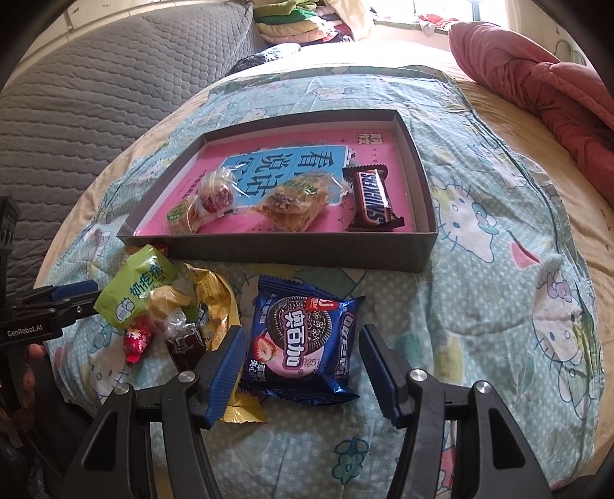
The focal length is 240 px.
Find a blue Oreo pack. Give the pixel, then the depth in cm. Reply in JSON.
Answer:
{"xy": [305, 337], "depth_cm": 11.9}

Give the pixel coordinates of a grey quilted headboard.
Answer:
(96, 84)

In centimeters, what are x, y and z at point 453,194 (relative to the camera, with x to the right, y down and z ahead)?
(14.3, -7.2, 18.6)

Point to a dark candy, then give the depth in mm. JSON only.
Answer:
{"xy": [184, 341], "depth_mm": 126}

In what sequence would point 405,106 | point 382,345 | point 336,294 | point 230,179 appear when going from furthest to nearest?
point 405,106 → point 230,179 → point 336,294 → point 382,345

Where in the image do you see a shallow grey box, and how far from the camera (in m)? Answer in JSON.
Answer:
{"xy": [291, 251], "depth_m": 0.159}

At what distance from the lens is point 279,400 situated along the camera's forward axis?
120 millimetres

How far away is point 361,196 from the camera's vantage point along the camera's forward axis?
165 mm

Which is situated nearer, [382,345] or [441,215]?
[382,345]

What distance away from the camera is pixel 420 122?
269mm

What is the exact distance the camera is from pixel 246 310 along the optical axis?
0.16m

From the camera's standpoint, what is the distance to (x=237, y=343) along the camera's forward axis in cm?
10.1

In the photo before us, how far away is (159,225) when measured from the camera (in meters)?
0.23

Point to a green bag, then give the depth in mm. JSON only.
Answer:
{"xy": [134, 290], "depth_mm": 149}

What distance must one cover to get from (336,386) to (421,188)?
0.15 metres

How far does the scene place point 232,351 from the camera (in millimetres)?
94

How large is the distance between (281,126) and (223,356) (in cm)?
31.3

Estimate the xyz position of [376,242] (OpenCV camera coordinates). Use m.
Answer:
(0.043, -0.016, 0.136)

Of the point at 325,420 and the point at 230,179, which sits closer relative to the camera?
the point at 325,420

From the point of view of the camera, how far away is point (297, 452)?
0.10 metres

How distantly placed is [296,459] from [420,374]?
83mm

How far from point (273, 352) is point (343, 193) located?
0.15 metres

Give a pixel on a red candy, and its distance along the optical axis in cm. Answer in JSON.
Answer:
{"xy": [136, 339], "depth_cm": 14.1}
